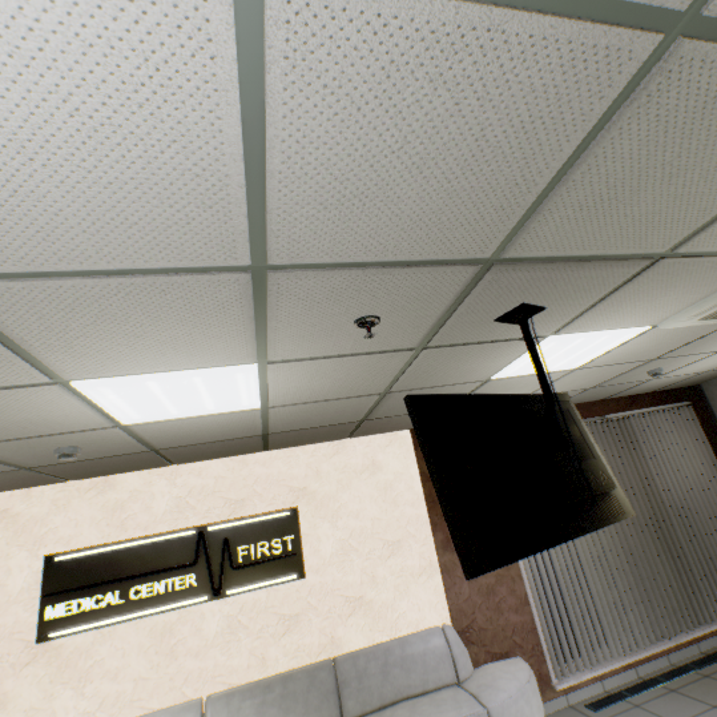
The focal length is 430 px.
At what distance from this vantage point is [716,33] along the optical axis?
38.6 inches

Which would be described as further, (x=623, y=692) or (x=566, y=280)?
(x=623, y=692)

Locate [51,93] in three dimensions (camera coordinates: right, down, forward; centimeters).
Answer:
(-64, -55, 90)

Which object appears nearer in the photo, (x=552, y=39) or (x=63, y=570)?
(x=552, y=39)

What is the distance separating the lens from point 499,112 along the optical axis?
1.10 meters

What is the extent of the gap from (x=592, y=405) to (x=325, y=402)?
187 inches

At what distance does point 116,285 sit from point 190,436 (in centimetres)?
258

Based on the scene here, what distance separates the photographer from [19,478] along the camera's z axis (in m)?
4.20

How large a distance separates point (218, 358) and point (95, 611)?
3650 millimetres

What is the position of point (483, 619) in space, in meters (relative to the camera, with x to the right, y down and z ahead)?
(1.47, 3.01, 5.03)

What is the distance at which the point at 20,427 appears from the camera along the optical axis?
9.39 feet

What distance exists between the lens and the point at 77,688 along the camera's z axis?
4.24 metres

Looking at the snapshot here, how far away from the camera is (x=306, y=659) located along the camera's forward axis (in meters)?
4.61

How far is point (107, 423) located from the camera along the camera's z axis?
10.2 feet

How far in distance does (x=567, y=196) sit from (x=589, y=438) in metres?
1.93

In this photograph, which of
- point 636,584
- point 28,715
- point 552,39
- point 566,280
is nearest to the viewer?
point 552,39

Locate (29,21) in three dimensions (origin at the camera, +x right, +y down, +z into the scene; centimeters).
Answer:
(-59, -61, 77)

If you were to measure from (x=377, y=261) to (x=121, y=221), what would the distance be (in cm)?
88

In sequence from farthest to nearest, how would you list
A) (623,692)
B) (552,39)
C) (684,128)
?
(623,692) → (684,128) → (552,39)

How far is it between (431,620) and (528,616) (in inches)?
48.0

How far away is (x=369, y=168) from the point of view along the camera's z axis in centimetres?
122

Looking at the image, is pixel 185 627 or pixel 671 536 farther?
pixel 671 536

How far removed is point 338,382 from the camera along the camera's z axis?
315 centimetres
